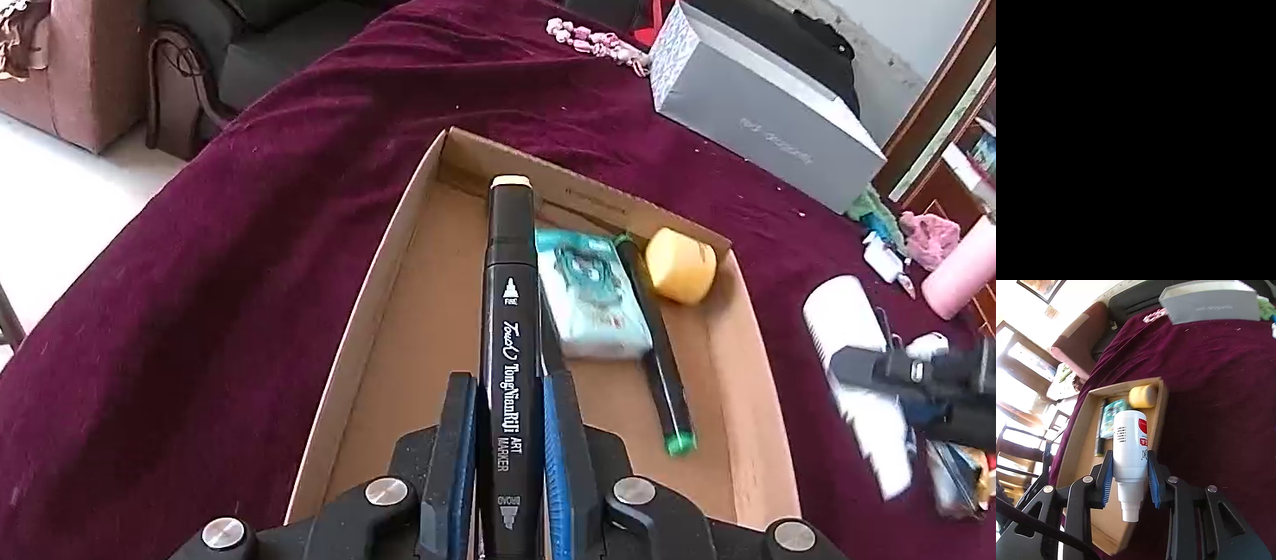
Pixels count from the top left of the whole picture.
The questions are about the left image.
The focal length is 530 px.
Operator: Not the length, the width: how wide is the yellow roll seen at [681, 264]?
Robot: Around 0.04 m
